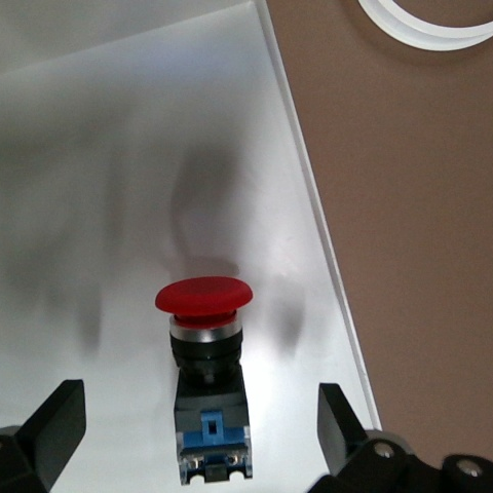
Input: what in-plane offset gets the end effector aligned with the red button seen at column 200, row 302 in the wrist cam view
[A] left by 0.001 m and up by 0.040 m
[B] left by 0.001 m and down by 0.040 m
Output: A
